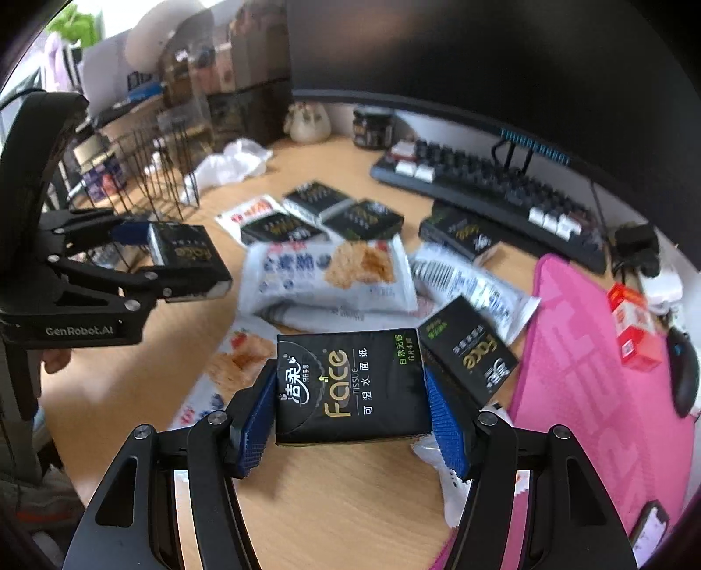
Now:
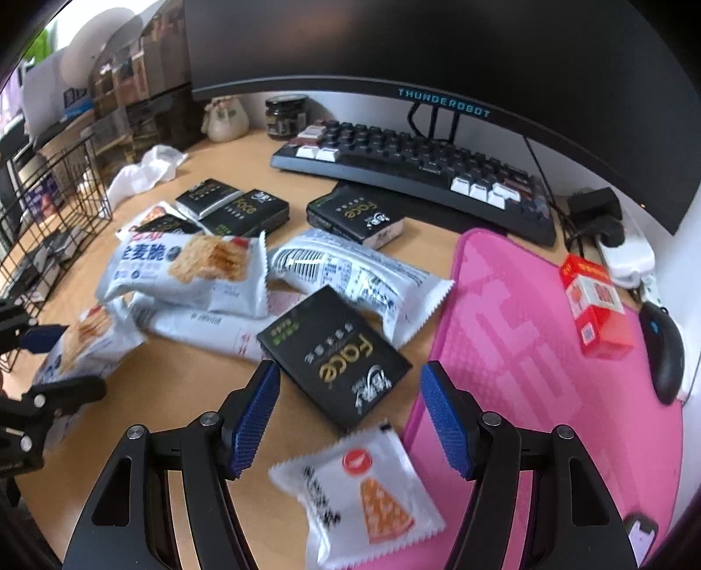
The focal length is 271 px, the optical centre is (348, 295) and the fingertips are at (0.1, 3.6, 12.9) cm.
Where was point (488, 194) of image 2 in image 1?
[557, 225]
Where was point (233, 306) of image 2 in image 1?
[388, 305]
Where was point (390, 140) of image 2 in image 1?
[475, 165]
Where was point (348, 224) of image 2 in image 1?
[460, 244]
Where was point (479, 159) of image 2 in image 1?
[548, 191]
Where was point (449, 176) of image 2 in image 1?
[527, 206]
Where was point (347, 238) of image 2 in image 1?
[462, 256]
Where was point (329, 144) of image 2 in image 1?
[425, 164]
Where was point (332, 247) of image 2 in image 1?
[459, 264]
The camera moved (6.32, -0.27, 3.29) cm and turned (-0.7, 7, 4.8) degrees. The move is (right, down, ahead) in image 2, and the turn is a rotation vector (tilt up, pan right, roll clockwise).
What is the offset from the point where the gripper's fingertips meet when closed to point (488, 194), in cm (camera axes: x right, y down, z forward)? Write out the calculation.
Match in image 1: (557, 225)
Lens distortion: too large to triangulate
Estimated depth ≈ 22.2 cm
Right of the camera ≈ 13.4 cm
Down from the camera ≈ -9.7 cm
Offset = (right, down, depth) - fingertips = (13.4, -9.7, 22.2) - (0.1, 3.6, 12.9) = (13.3, -13.3, 9.3) cm
Between the fingers? no
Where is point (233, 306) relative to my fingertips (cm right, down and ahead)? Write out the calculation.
Match in image 1: (388, 305)
Lens distortion: small
With the camera's turn undone = (388, 305) rotated by (0.7, -7, -4.8) degrees = (355, 300)
Disparity in x = 355 - 233 = 122 px
Pixels from centre = 355 - 348 = 7 px
Depth = (focal length × move right - pixels from centre × move ahead) / disparity = (271 × 6.32 - 7 × 3.29) / 122 = (1712.72 - 23.03) / 122 = 1689.69 / 122 = 13.8 cm
Right of the camera ≈ -6.3 cm
Down from the camera ≈ 0.6 cm
Offset = (right, down, depth) - fingertips = (-6.3, 0.6, 13.8) - (0.1, 3.6, 12.9) = (-6.4, -3.0, 0.9) cm
Between the fingers? no
